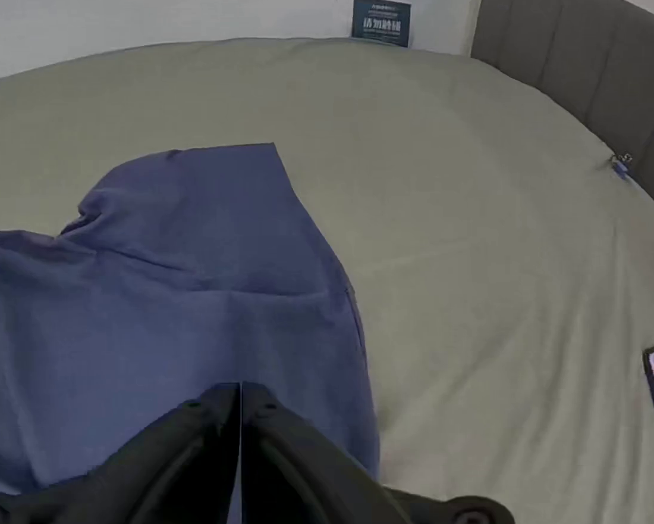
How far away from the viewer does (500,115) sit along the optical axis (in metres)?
0.494

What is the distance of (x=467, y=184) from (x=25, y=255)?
427mm

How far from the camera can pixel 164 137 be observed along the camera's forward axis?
0.342 m

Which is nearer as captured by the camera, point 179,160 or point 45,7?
point 179,160

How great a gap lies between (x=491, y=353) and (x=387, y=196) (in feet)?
0.549

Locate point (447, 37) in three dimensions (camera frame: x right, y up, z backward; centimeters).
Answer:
(41.7, 66.6, -87.1)

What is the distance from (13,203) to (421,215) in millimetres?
410

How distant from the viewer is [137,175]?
0.271 metres

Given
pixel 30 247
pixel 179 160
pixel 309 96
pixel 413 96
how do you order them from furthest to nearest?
pixel 413 96
pixel 309 96
pixel 179 160
pixel 30 247

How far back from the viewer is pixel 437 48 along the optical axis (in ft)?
2.934

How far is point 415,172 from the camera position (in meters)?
0.349

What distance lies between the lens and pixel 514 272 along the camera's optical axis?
0.909 feet

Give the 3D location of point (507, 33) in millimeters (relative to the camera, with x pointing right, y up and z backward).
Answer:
(496, 542, -663)

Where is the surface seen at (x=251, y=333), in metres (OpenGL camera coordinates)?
(-0.045, -0.044, -0.201)

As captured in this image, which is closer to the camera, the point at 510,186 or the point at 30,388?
the point at 30,388

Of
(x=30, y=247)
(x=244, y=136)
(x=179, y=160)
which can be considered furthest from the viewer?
(x=244, y=136)

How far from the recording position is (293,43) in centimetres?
69.9

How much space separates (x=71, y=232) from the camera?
0.218m

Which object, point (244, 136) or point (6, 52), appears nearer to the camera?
point (244, 136)

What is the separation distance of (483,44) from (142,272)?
995 millimetres

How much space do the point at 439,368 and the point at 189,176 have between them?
0.258 metres

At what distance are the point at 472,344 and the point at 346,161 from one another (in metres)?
0.217

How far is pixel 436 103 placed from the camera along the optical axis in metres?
0.495
